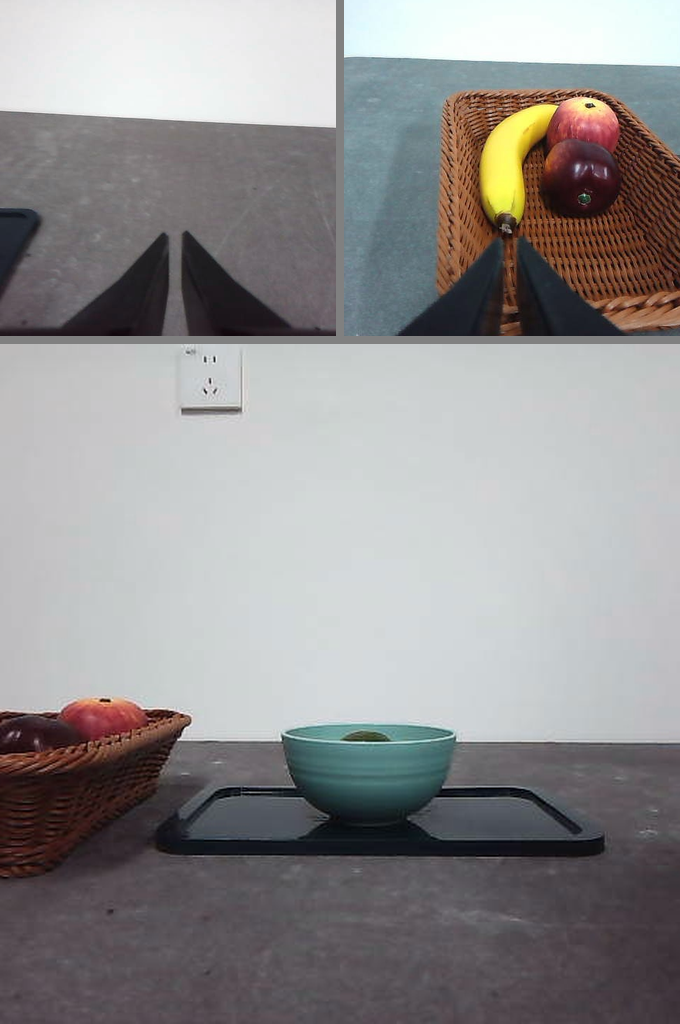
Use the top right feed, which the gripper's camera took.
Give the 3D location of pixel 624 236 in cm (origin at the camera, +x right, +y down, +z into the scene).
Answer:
(9.1, 5.6, 28.5)

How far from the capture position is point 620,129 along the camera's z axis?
1.191ft

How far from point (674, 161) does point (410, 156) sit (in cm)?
26.6

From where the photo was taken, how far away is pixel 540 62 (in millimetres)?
718

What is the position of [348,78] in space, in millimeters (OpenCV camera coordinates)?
(-271, -148, 581)

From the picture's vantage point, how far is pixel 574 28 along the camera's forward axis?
0.69 meters

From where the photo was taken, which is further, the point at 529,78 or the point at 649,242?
the point at 529,78

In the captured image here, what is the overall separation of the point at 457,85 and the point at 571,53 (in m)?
0.27

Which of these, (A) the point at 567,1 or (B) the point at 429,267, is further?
(A) the point at 567,1

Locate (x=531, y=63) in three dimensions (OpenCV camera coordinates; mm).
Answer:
(38, -212, 709)

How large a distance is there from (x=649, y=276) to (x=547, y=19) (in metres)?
0.56

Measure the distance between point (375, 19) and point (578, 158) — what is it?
543 mm

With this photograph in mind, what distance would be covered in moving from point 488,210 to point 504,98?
0.578 feet

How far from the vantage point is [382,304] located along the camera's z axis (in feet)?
0.77

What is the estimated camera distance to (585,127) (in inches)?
12.56

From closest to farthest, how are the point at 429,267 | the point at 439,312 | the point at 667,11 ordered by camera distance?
the point at 439,312 < the point at 429,267 < the point at 667,11

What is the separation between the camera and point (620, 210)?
0.31 metres

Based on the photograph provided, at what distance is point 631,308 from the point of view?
172 mm

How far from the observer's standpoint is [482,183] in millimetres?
274

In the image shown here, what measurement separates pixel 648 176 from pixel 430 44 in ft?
1.72

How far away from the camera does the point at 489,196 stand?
10.23 inches

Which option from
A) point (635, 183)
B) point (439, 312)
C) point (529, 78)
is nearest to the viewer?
point (439, 312)
